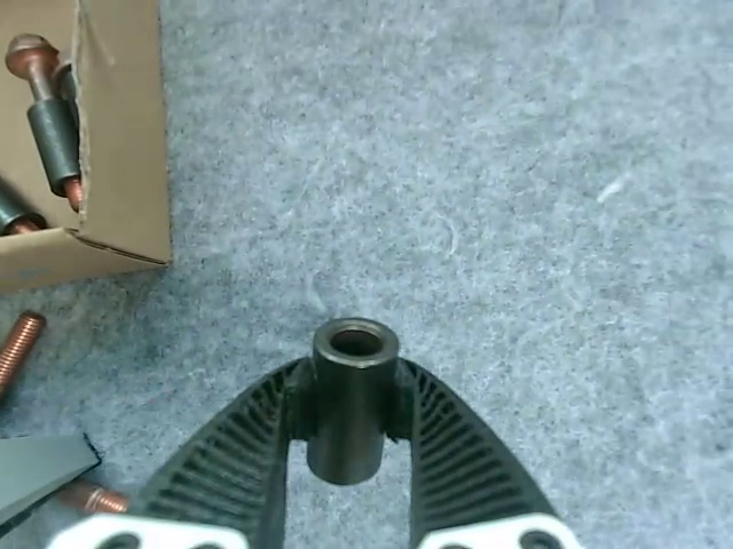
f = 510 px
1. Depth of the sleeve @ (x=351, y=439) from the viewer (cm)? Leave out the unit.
11.1
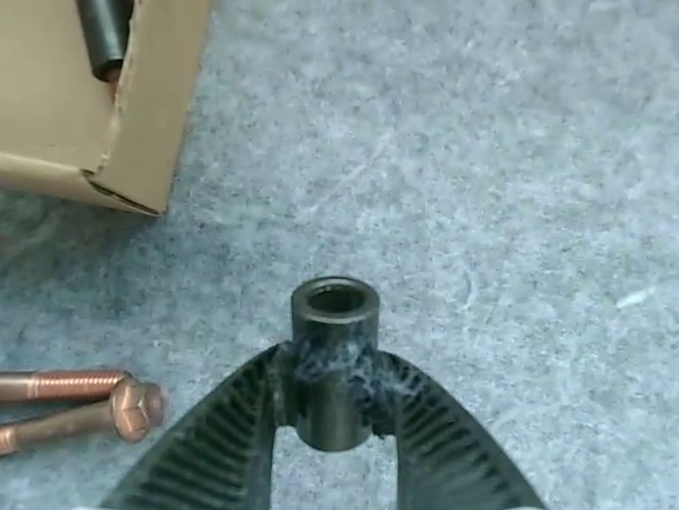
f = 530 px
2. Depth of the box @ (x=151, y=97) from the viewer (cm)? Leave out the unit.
15.2
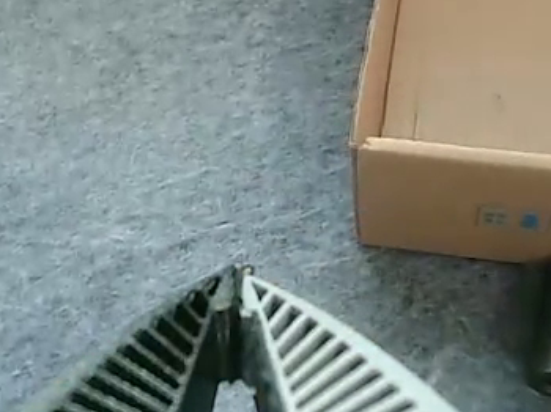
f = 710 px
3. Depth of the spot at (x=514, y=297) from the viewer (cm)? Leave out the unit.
20.5
